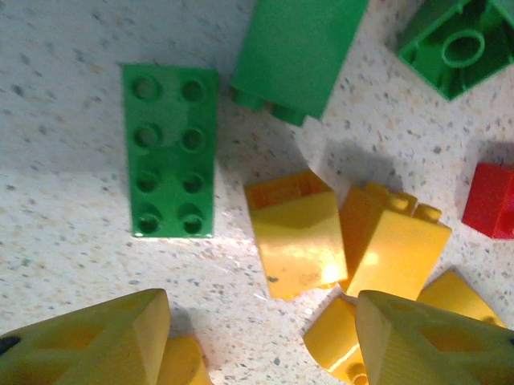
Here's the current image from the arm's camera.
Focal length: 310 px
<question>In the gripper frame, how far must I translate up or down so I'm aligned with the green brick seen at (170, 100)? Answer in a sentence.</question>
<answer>Nudge it 5.2cm up.</answer>
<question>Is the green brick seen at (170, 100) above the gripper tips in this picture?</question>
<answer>Yes.</answer>
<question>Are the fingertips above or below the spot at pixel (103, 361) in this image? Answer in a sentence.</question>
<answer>The fingertips appear above the spot at pixel (103, 361) in the image.</answer>
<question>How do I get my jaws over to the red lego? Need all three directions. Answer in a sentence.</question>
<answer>Move the gripper 10.4cm to the right, 0.2cm up and 5.7cm forward.</answer>
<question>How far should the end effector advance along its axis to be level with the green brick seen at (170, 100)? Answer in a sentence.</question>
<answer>The green brick seen at (170, 100) is 4.1cm ahead.</answer>
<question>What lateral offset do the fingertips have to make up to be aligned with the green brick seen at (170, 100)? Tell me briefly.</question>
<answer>Around 3.2cm to the left.</answer>
